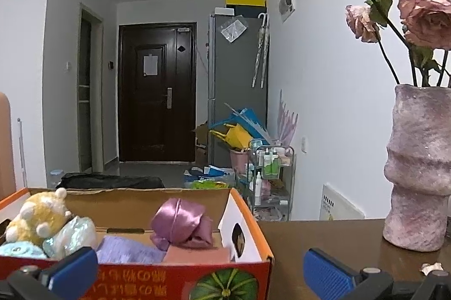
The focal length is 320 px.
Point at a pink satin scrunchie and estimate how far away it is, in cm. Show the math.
Location: (180, 222)
Opposite edges: (150, 225), (211, 222)
Size in pixels = √((211 − 150)² + (225 − 222)²) = 61 px
Physical size ≈ 6.9 cm
Distance from the camera = focal length × physical size ÷ size in pixels = 320 × 6.9 ÷ 61 = 36.2 cm
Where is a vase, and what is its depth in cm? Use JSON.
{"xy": [426, 148], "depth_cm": 34.7}
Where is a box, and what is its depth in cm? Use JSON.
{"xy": [154, 295], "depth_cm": 25.0}
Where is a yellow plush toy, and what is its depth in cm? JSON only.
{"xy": [43, 215], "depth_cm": 33.1}
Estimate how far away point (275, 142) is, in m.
2.233
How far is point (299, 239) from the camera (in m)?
0.451
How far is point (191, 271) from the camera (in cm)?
24.5
